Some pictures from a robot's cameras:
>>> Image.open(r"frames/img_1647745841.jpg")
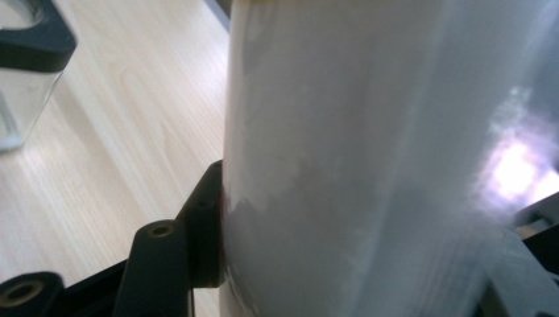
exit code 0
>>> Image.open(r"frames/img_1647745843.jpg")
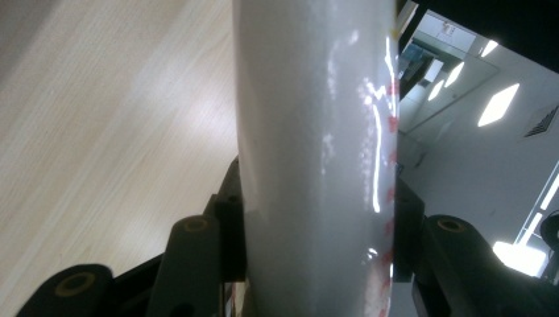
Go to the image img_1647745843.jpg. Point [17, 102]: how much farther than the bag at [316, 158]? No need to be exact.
86 mm
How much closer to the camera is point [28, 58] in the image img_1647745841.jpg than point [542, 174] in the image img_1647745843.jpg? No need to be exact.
2164 mm
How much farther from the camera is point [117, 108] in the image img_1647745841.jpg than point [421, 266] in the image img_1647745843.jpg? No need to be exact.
180 mm
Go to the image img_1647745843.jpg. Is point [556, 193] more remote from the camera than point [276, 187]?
Yes
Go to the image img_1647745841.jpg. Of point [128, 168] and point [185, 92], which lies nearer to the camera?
Point [128, 168]
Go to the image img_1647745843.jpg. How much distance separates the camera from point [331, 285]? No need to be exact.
65 mm
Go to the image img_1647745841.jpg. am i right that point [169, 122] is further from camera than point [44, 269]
Yes
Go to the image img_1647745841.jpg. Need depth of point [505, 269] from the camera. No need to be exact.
59 mm
